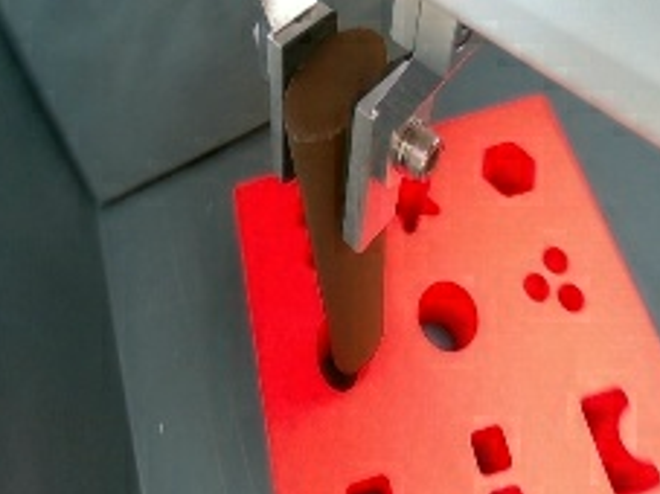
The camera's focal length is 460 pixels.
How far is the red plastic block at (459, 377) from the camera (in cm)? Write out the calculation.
True size ≈ 22.6 cm
Opposite edges: (269, 434), (649, 322)
Size in the image = √((649 - 269)² + (434 - 322)²) = 396 px
Depth = focal length × true size / size in the image = 460 × 22.6 / 396 = 26.3 cm
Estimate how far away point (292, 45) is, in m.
0.123
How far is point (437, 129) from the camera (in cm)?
32.5
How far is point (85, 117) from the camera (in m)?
0.362
